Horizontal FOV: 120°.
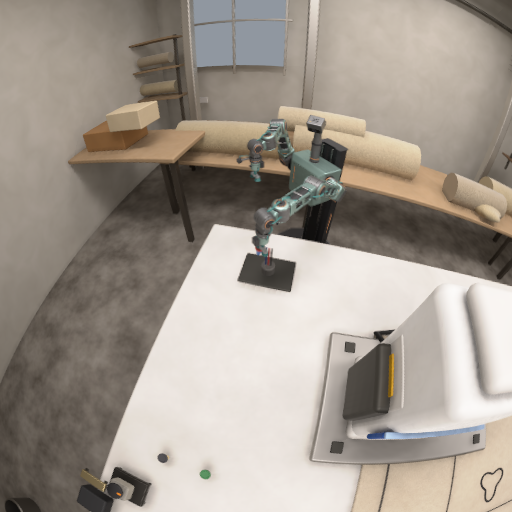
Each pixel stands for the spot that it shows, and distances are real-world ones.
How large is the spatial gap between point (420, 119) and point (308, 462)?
13.248 ft

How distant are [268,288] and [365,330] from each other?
53.0 cm

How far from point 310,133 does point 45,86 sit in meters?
2.716

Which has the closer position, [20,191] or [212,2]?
[20,191]

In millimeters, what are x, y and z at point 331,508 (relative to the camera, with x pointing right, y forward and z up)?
(286, 532, -957)

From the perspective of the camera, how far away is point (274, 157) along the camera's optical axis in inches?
86.54

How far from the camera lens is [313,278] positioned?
1263 millimetres

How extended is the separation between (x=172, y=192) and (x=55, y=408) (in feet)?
8.265

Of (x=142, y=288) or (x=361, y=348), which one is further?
(x=142, y=288)

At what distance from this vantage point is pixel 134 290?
2104 millimetres

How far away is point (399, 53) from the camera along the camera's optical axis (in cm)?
201.9

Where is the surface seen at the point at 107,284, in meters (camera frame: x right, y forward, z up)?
(-1.500, 2.136, -0.288)

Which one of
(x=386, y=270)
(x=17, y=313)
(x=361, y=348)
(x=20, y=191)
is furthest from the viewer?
(x=17, y=313)

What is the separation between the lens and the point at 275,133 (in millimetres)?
1148

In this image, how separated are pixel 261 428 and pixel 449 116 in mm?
4234

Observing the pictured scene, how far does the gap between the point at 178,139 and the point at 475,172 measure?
14.814ft

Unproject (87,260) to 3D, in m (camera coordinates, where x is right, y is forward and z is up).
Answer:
(-1.937, 2.339, -0.052)

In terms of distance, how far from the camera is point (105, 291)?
2.081m

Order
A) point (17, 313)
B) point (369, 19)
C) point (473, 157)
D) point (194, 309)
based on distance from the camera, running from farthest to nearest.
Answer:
1. point (473, 157)
2. point (369, 19)
3. point (17, 313)
4. point (194, 309)

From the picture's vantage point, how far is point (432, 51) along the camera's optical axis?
1.791 meters

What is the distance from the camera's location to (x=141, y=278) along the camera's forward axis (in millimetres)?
2199

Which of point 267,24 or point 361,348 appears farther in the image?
point 267,24

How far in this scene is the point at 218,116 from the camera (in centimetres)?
345.9
